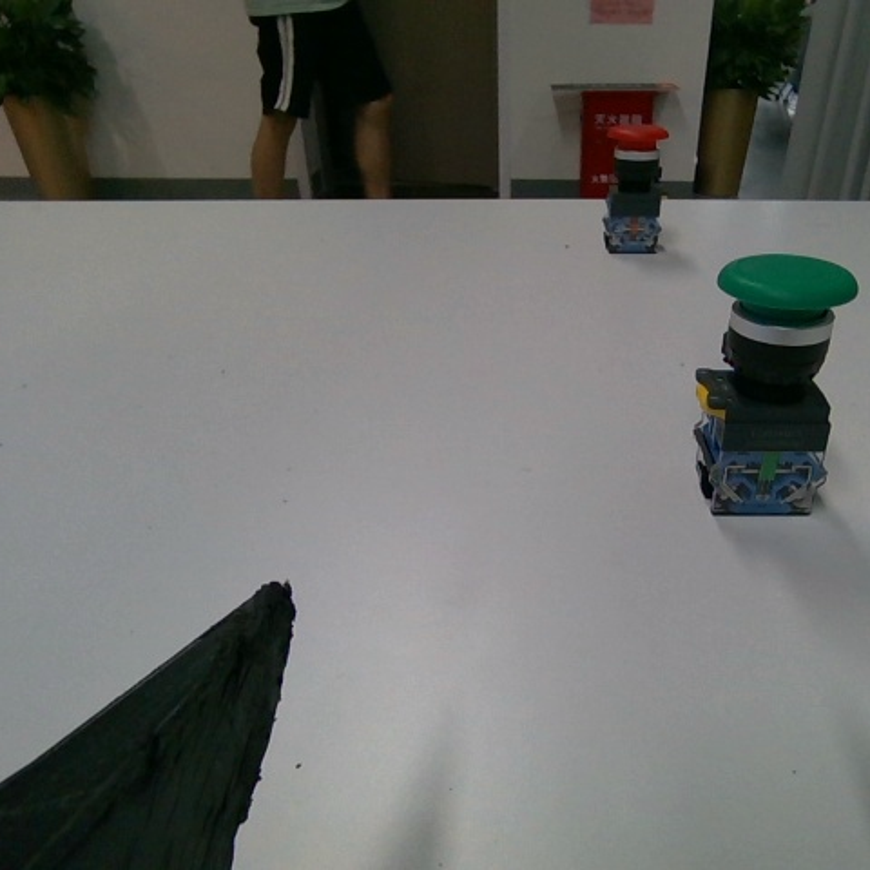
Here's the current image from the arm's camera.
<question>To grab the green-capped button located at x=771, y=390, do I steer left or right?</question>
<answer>Right.</answer>
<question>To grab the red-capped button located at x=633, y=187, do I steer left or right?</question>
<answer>Right.</answer>
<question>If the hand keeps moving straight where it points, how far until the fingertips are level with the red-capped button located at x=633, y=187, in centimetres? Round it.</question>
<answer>41 centimetres.</answer>
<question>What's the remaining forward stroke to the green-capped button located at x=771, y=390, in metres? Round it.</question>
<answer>0.12 metres.</answer>
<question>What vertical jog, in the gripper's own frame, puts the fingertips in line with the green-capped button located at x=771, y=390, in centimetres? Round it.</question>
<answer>Down 3 centimetres.</answer>
